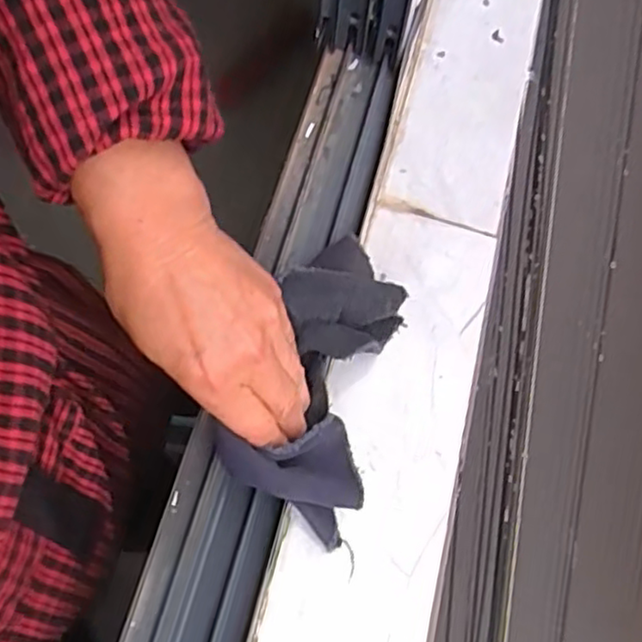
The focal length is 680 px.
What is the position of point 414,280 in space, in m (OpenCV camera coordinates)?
(0.067, -0.029, 0.489)

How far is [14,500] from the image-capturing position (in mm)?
315

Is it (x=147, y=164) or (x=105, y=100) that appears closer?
(x=105, y=100)

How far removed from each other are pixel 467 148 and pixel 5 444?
0.397m

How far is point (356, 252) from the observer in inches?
17.68

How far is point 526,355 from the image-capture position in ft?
6.113

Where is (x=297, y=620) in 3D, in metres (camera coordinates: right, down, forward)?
(-0.014, 0.176, 0.399)

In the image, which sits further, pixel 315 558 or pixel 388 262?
pixel 388 262

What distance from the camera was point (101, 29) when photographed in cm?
29.2

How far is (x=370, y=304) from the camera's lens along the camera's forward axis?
1.421 feet

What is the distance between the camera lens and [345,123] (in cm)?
51.6

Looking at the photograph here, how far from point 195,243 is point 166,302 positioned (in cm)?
3.4

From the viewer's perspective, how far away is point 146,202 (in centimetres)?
32.4

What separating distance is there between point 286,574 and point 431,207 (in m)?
0.281

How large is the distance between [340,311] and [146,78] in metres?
0.176

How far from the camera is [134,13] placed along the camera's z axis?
0.302 meters

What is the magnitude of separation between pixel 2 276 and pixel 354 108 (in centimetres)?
30.5

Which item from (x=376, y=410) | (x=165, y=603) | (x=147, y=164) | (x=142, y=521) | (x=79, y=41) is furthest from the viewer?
(x=142, y=521)

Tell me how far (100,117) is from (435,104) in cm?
33.3

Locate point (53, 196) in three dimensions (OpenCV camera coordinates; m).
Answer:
(-0.128, -0.060, 0.325)

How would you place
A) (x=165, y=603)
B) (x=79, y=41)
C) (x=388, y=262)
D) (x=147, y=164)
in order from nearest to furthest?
(x=79, y=41) → (x=147, y=164) → (x=165, y=603) → (x=388, y=262)

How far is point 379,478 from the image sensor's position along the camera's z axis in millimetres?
430

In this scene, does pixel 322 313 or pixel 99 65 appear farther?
pixel 322 313
